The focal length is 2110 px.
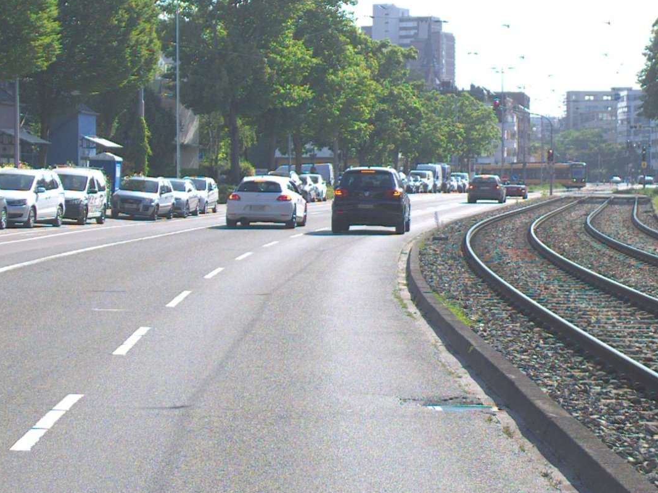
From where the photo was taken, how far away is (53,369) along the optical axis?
626 inches

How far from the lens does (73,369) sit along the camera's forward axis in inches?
626

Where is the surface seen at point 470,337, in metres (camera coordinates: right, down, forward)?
(1.31, 0.84, 19.60)

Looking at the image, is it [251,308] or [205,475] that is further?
[251,308]

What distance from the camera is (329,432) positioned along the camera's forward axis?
1240 centimetres

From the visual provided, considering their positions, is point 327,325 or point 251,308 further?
point 251,308

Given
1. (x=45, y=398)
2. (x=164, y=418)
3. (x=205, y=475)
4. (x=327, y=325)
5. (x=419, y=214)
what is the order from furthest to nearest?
(x=419, y=214) → (x=327, y=325) → (x=45, y=398) → (x=164, y=418) → (x=205, y=475)

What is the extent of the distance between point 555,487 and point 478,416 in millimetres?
2871

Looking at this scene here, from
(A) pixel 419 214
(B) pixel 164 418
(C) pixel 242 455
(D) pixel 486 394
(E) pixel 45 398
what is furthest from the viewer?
(A) pixel 419 214

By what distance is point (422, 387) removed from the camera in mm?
15141

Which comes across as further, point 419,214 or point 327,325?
point 419,214

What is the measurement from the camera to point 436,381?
1566 centimetres

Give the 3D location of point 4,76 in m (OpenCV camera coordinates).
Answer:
(-11.13, -5.79, 72.38)

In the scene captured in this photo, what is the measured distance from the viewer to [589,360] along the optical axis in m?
17.0

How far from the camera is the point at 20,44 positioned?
71.3m

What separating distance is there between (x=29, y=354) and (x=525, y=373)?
4.22 metres

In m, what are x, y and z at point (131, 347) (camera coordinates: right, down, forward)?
(-1.66, 0.85, 17.82)

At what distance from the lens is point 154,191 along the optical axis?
7746 cm

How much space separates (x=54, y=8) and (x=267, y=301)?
48.8m

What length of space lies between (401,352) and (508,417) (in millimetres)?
4496

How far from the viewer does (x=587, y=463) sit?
11.3 m

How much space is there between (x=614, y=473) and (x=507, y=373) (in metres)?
5.61

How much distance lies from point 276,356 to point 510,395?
2.86 metres
